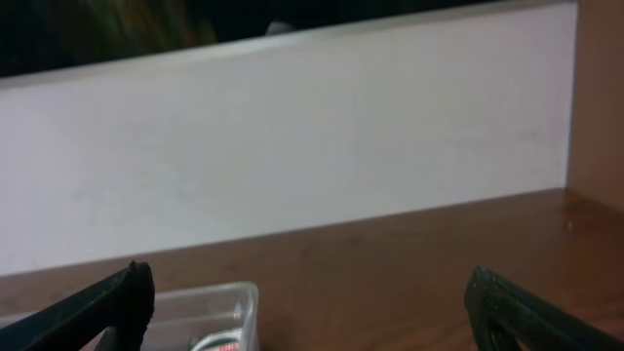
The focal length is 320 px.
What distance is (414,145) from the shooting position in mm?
606

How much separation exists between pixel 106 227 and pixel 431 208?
0.65m

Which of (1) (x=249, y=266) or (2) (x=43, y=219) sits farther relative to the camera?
(2) (x=43, y=219)

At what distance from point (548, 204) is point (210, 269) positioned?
61.9 centimetres

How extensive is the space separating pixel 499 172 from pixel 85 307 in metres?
0.70

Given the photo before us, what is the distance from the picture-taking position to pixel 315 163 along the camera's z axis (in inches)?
23.95

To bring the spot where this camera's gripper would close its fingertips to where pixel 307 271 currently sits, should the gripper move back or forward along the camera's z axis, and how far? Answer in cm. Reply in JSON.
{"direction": "forward", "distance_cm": 40.4}

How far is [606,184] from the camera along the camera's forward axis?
54.5 cm

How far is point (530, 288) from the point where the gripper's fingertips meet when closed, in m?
0.41

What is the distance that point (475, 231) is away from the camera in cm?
52.5

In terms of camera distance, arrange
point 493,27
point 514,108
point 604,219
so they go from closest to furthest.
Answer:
1. point 604,219
2. point 493,27
3. point 514,108

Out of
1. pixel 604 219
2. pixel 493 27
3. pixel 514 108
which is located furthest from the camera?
pixel 514 108

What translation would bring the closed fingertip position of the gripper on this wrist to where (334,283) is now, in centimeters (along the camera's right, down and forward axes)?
(3.7, 12.2, 36.2)

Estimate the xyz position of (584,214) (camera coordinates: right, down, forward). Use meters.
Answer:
(0.453, 0.067, 0.515)

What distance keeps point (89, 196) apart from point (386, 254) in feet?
1.85

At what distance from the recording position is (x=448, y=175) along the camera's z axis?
625 millimetres

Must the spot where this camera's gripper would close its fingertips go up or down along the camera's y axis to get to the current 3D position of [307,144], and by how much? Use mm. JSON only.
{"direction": "up", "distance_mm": 91}

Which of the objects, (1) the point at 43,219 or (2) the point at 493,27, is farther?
(1) the point at 43,219

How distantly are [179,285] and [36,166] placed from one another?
363 millimetres

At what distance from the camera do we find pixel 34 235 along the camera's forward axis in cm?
62.5

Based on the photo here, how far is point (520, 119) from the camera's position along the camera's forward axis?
0.60 meters

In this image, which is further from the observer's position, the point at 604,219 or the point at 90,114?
the point at 90,114

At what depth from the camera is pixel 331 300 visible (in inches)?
16.66

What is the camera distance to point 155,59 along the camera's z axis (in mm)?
554

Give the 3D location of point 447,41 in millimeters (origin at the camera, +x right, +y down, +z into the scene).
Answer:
(244, -236, 557)

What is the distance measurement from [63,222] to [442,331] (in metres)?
0.69

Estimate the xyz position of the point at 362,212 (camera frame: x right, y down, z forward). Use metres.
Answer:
(0.107, 0.076, 0.640)
